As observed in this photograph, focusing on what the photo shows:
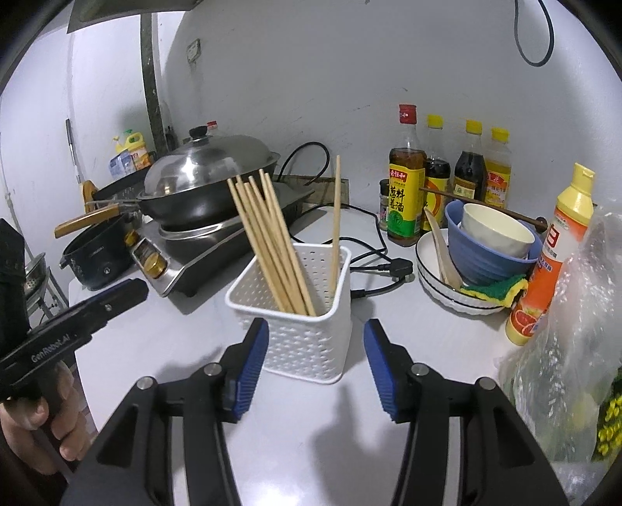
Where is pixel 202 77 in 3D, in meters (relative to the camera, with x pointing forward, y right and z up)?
(0.621, -0.419, 0.684)

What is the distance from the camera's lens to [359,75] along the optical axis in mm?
402

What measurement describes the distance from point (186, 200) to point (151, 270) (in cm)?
12.6

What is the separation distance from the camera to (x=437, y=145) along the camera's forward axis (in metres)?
0.363

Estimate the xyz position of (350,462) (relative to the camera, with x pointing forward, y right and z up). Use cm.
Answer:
(16.2, 3.3, -19.0)

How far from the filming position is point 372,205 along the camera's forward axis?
0.578 meters

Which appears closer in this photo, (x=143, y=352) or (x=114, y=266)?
(x=143, y=352)

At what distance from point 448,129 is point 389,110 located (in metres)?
0.132

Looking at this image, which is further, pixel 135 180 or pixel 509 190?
pixel 135 180

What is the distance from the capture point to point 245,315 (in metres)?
0.196

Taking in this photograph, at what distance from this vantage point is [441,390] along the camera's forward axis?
6.4 centimetres

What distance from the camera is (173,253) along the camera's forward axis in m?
0.359

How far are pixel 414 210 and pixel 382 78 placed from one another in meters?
0.298

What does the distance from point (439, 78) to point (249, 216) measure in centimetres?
44.4

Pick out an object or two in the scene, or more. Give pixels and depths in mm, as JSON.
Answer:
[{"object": "white counter", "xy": [163, 350], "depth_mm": 286}, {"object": "white perforated holder", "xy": [299, 335], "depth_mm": 192}, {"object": "single chopstick", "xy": [335, 218], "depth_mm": 245}]

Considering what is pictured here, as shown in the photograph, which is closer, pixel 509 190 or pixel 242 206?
pixel 242 206

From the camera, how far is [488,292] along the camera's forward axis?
22.3 cm

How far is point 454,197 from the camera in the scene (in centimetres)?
33.2
